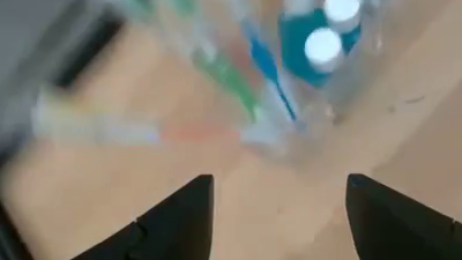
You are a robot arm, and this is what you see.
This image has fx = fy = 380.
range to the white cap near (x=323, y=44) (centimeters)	23.3
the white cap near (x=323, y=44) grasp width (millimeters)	25
